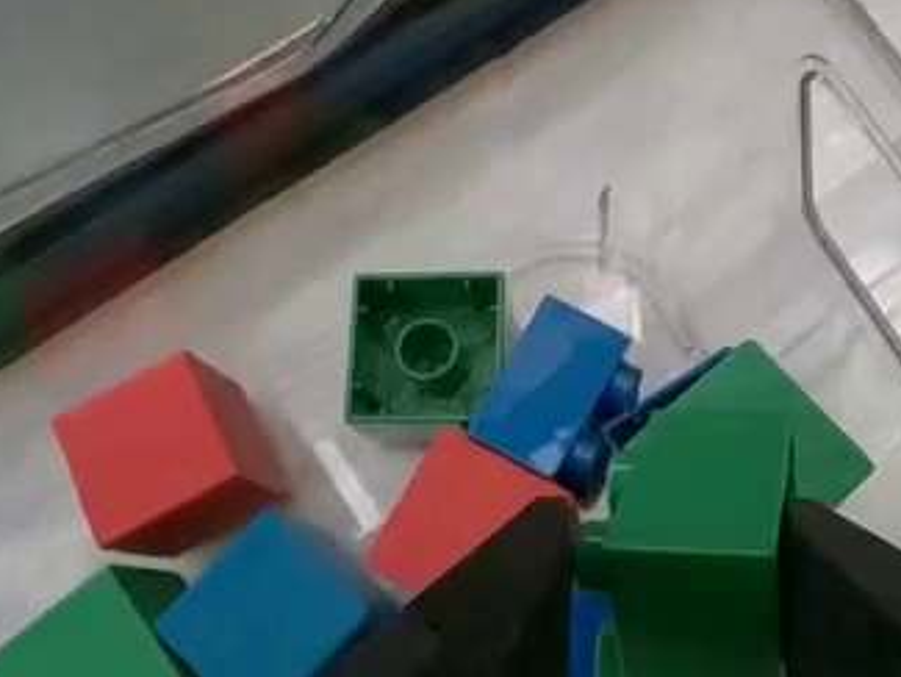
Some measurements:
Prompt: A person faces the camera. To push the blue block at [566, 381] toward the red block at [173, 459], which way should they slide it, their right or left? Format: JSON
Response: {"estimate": "right"}

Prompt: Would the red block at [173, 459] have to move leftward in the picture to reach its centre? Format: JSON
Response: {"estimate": "no"}

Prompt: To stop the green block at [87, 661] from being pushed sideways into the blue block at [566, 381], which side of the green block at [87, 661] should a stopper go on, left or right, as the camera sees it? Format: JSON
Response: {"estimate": "right"}

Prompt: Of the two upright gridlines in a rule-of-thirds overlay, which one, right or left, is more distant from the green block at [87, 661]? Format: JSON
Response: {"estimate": "right"}

